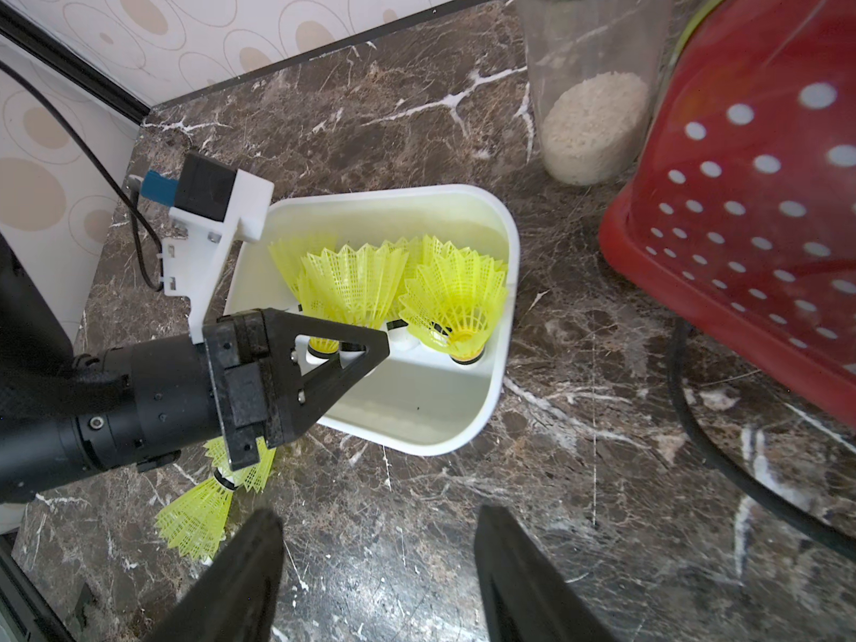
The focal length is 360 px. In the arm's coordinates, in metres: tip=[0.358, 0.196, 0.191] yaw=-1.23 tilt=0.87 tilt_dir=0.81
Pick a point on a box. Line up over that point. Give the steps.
Box: at (478, 423)
Spot straight below the gripper: (506, 471)
Error right in the picture ≈ -0.001 m
Error up in the picture ≈ 0.028 m
Picture right, in the arm's axes = (cos(yaw), sin(yaw)) = (cos(-1.23), sin(-1.23)) = (0.334, -0.942)
Picture up, in the arm's axes = (-sin(yaw), cos(yaw)) = (0.942, 0.334)
Move = error right * picture right + error up * picture up = -0.001 * (0.334, -0.942) + 0.028 * (0.942, 0.334) = (0.026, 0.010) m
New position = tip + move = (0.358, 0.196) + (0.026, 0.010) = (0.384, 0.206) m
Distance to move = sqrt(0.026^2 + 0.010^2) = 0.028 m
Lined up already (within 0.02 m)? 0.028 >= 0.02, so no
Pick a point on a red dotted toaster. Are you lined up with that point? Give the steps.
Red dotted toaster: at (786, 223)
Spot straight below the gripper: (506, 471)
Error right in the picture ≈ 0.114 m
Error up in the picture ≈ 0.083 m
Picture right, in the arm's axes = (cos(yaw), sin(yaw)) = (cos(-1.23), sin(-1.23)) = (0.334, -0.942)
Picture up, in the arm's axes = (-sin(yaw), cos(yaw)) = (0.942, 0.334)
Move = error right * picture right + error up * picture up = 0.114 * (0.334, -0.942) + 0.083 * (0.942, 0.334) = (0.116, -0.080) m
New position = tip + move = (0.358, 0.196) + (0.116, -0.080) = (0.474, 0.116) m
Distance to move = sqrt(0.116^2 + (-0.080)^2) = 0.141 m
Lined up (within 0.02 m)? 0.141 >= 0.02, so no
